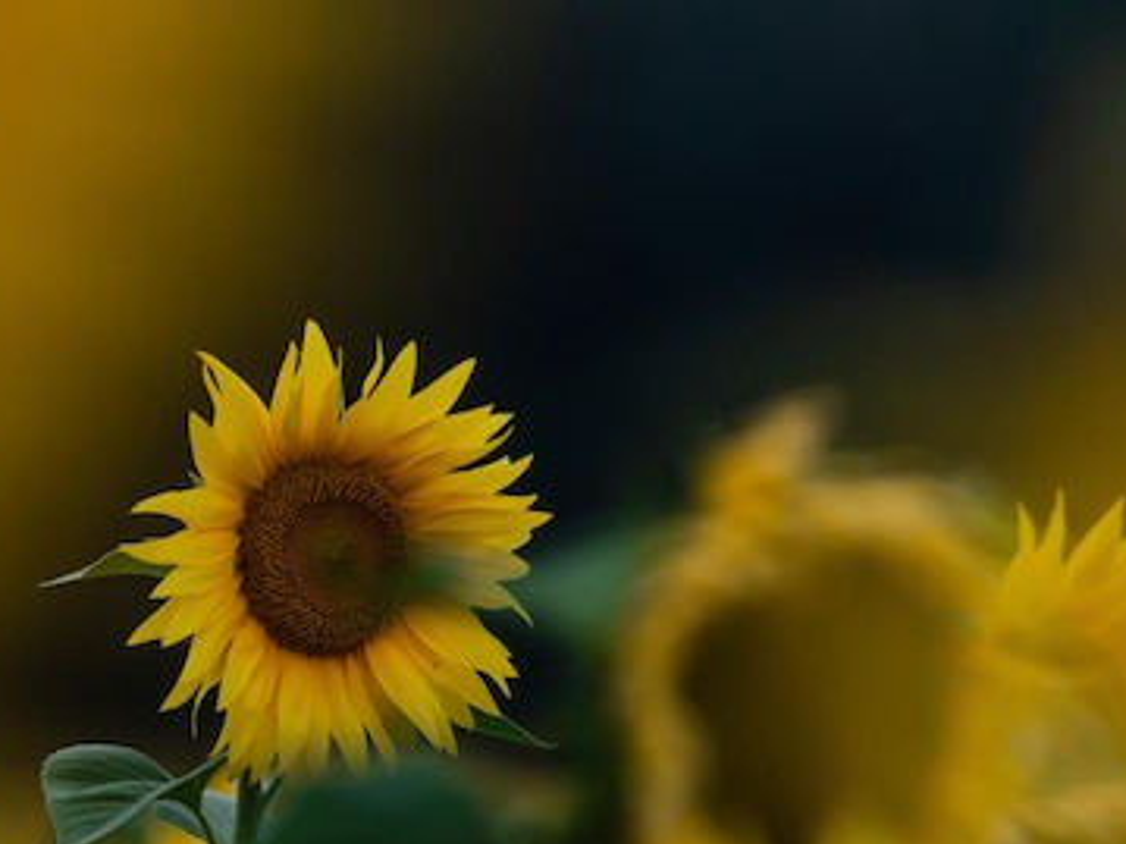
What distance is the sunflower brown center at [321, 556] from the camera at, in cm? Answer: 176.5 centimeters.
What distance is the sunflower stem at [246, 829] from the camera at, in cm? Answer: 161.9 centimeters.
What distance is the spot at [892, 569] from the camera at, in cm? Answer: 95.1 centimeters.
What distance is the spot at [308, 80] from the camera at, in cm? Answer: 91.8 centimeters.
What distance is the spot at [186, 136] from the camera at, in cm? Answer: 90.5 centimeters.
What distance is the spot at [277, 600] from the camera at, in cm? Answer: 181.2 centimeters.
